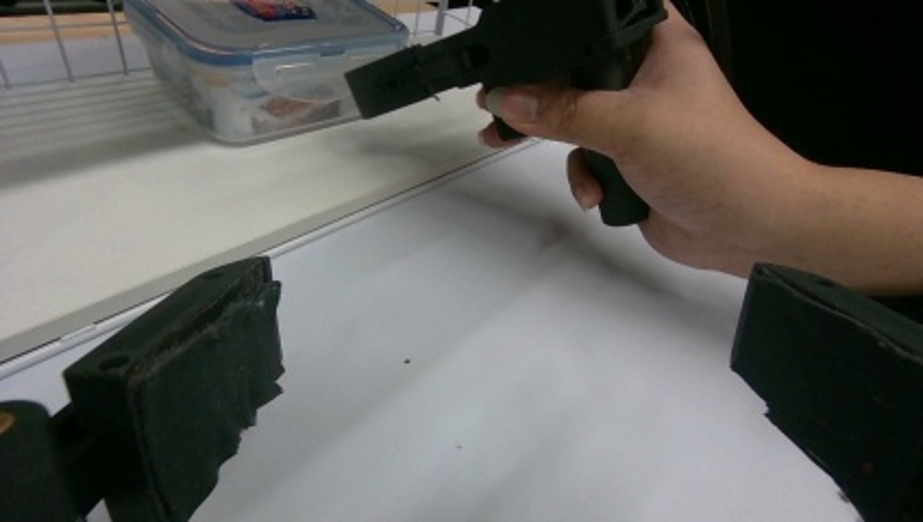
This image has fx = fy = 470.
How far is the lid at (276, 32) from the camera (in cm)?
23.2
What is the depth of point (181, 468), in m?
0.063
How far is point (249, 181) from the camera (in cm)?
22.1
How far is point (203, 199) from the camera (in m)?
0.205
